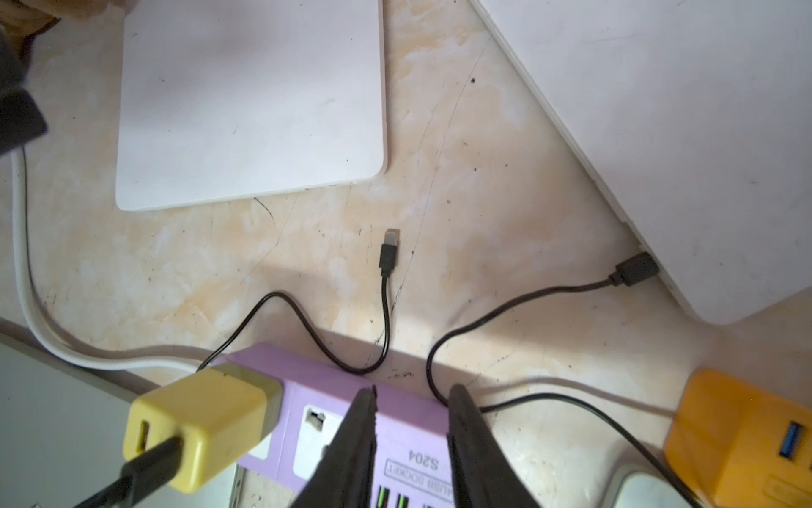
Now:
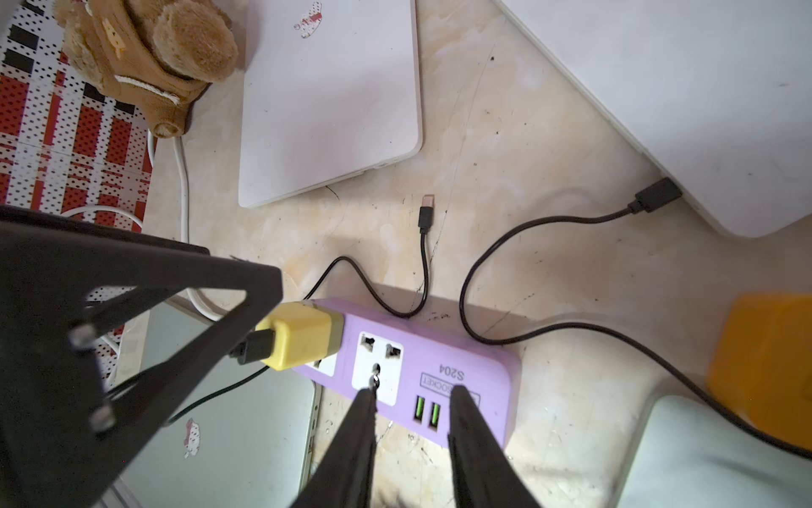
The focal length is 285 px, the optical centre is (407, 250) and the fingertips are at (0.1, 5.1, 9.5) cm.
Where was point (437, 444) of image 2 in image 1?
out of view
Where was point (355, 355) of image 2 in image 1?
[298, 434]
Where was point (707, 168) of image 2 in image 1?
[686, 252]
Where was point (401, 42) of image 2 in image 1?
[364, 33]
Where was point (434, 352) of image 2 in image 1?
[401, 434]
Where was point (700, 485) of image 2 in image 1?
out of view
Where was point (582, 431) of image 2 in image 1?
[550, 500]
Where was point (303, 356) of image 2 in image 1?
[226, 460]
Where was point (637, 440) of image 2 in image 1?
out of view
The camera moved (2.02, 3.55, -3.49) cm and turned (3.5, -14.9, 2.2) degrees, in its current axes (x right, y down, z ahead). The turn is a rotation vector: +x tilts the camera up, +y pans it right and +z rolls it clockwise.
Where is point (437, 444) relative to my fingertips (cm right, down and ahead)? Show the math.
Match in image 1: out of view, so can't triangulate
Estimated depth ≈ 15.4 cm
Right of the camera ≈ 1.6 cm
Down from the camera ≈ 9.8 cm
From the fingertips = (right, down, depth) − fingertips = (1.6, 9.8, 15.4) − (0.1, 5.1, 9.5) = (1.5, 4.7, 5.9) cm
Is that point where the fingertips would close? no
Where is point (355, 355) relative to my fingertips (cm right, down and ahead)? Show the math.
Match in image 1: (298, 434)
Lens distortion: small
Corrected for the turn = (298, 434) rotated by (-3.5, 14.9, -2.2) degrees = (381, 450)
Disparity in y = 450 − 355 = 95 px
Pixels from centre = 450 − 250 = 200 px
Depth = (focal length × move down − pixels from centre × move ahead) / disparity = (285 × 3.55 − 200 × (-3.49)) / 95 = (1011.75 − (-698)) / 95 = 1709.75 / 95 = 18.0 cm
Right of the camera ≈ -3.3 cm
Down from the camera ≈ 6.2 cm
From the fingertips = (right, down, depth) − fingertips = (-3.3, 6.2, 18.0) − (0.1, 5.1, 9.5) = (-3.4, 1.1, 8.5) cm
Is that point where the fingertips would close? no
